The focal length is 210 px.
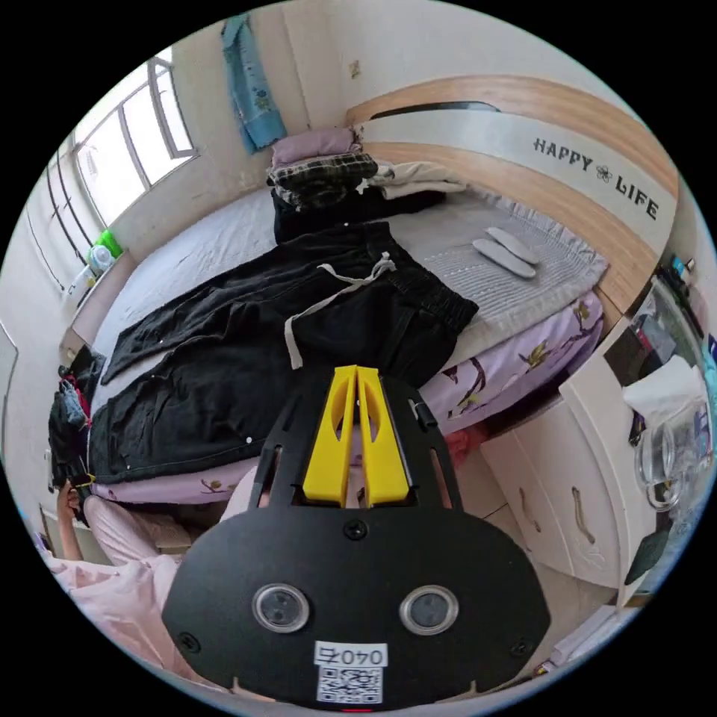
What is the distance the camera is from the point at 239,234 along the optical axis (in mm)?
692

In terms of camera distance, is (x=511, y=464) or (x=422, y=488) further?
(x=511, y=464)

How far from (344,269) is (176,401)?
0.390 metres

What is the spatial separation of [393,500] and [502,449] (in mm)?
571

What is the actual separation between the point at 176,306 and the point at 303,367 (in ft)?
1.758

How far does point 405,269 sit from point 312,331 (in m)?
0.189

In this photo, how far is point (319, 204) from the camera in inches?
17.27

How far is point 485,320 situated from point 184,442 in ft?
1.693

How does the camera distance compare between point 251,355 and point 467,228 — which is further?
point 467,228

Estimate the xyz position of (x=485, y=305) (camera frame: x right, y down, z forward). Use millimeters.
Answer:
(203, -97, 294)

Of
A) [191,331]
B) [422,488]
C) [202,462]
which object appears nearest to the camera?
[422,488]

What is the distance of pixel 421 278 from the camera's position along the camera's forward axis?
11.94 inches

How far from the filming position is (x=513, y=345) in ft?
0.853

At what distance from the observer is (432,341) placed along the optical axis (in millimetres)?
260

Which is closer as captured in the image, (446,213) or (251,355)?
(251,355)

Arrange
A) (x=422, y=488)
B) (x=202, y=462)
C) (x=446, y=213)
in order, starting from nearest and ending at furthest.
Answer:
1. (x=422, y=488)
2. (x=202, y=462)
3. (x=446, y=213)

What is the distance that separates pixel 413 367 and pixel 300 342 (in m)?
0.154

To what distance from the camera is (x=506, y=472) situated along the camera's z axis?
464 mm

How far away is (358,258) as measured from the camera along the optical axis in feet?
1.214

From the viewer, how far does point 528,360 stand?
252 millimetres

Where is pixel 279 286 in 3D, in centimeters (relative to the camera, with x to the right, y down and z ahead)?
(-14.8, -14.5, 35.4)

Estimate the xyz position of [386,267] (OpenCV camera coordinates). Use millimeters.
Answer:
(45, -165, 331)
